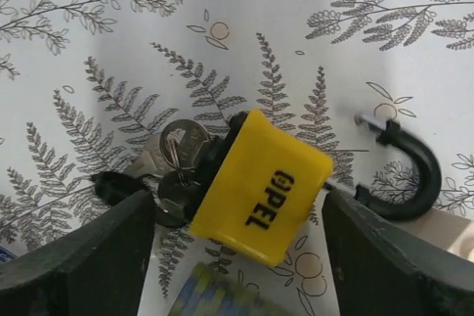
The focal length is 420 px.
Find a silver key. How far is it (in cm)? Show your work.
Position in the image: (149, 164)
Endpoints: (141, 153), (166, 172)
Span in the image = sqrt((166 - 141)**2 + (172 - 153)**2) = 31 px
Real span ~ 1.3 cm
Distance = focal length * real span / span in the image = 420 * 1.3 / 31 = 17.6 cm
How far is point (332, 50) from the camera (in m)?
0.167
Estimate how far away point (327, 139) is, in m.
0.166
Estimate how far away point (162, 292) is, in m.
0.169
